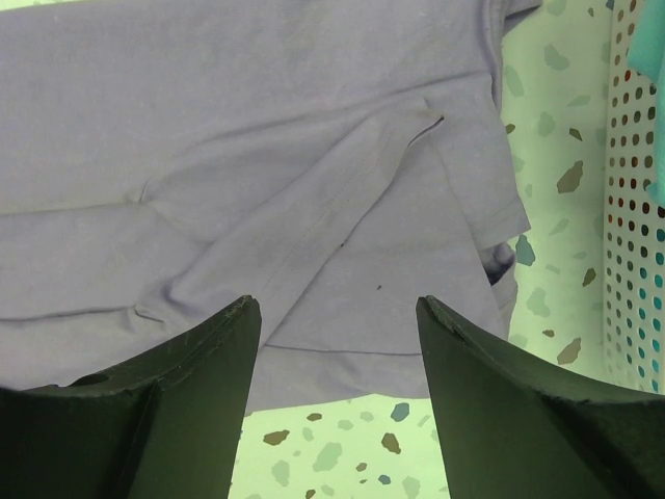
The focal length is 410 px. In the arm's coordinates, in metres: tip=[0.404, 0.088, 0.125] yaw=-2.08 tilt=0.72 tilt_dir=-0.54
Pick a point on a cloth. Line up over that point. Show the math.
Cloth: at (303, 156)
Going straight down, the gripper lands at: (334, 257)
Offset right in the image ≈ -0.018 m
Offset up in the image ≈ 0.062 m
Image right, in the arm's axes = (cos(yaw), sin(yaw)) = (cos(-2.08), sin(-2.08)) = (-0.487, -0.873)
Image up, in the arm's axes = (-sin(yaw), cos(yaw)) = (0.873, -0.487)
Move = offset right * image right + offset up * image up = -0.018 * (-0.487, -0.873) + 0.062 * (0.873, -0.487) = (0.063, -0.014) m
New position = tip + move = (0.404, 0.088) + (0.063, -0.014) = (0.467, 0.074) m
Length of the move = sqrt(0.063^2 + (-0.014)^2) = 0.065 m
Lined up before the move (within 0.02 m)? 0.065 >= 0.02, so no
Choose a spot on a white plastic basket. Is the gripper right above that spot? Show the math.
White plastic basket: at (634, 326)
Going straight down, the gripper lands at: (334, 257)
Offset right in the image ≈ 0.167 m
Offset up in the image ≈ -0.033 m
Image right, in the arm's axes = (cos(yaw), sin(yaw)) = (cos(-2.08), sin(-2.08)) = (-0.487, -0.873)
Image up, in the arm's axes = (-sin(yaw), cos(yaw)) = (0.873, -0.487)
Move = offset right * image right + offset up * image up = 0.167 * (-0.487, -0.873) + (-0.033) * (0.873, -0.487) = (-0.110, -0.130) m
New position = tip + move = (0.404, 0.088) + (-0.110, -0.130) = (0.294, -0.042) m
Length of the move = sqrt((-0.110)^2 + (-0.130)^2) = 0.170 m
Lined up (within 0.02 m)? 0.170 >= 0.02, so no
